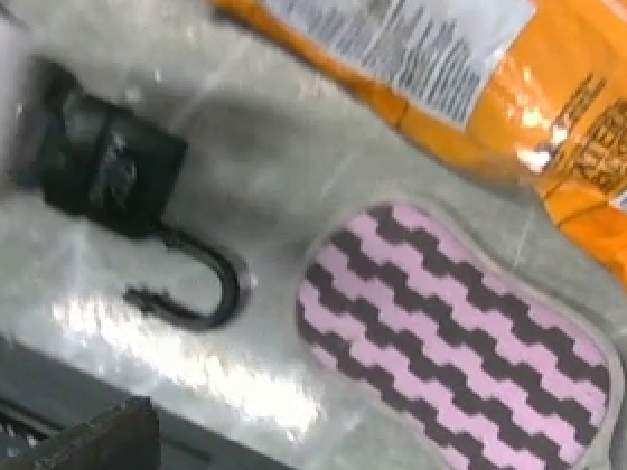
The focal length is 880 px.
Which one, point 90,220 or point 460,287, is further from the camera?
point 90,220

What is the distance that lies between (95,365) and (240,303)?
0.08 m

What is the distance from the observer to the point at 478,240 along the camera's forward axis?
39.4cm

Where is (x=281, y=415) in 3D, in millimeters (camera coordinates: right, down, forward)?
(-15, 85, 415)

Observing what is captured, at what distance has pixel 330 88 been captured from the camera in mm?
419

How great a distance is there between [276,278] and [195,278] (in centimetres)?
4.0

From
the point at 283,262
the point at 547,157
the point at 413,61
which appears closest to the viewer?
the point at 547,157

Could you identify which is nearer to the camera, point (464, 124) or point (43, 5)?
point (464, 124)

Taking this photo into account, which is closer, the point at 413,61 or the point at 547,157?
the point at 547,157

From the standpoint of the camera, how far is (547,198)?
36.1 cm

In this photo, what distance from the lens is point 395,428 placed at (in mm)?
399

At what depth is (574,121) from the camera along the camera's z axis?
1.121ft

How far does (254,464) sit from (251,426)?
0.02 meters

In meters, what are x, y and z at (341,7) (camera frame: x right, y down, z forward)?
(0.013, -0.097, 0.390)

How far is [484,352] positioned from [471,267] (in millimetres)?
38

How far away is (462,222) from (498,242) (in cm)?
1.9

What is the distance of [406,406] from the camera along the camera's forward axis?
15.06 inches

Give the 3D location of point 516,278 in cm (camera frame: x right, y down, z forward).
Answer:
(9.0, 1.9, 38.4)

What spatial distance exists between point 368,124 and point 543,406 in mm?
151

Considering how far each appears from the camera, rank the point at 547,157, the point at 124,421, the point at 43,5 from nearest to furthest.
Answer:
the point at 124,421
the point at 547,157
the point at 43,5

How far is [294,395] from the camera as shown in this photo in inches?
16.31

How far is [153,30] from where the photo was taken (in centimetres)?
44.6

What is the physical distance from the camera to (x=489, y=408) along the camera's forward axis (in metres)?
0.37
